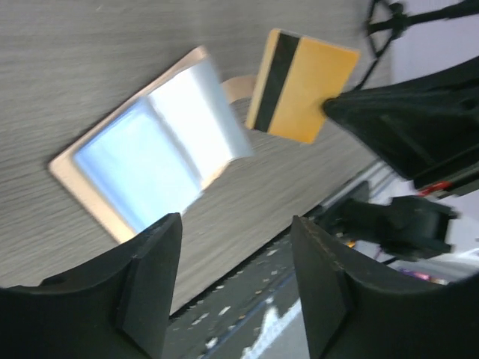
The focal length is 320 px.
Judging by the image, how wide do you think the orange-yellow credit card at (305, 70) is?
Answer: 50 millimeters
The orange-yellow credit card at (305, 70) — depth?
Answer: 199 millimeters
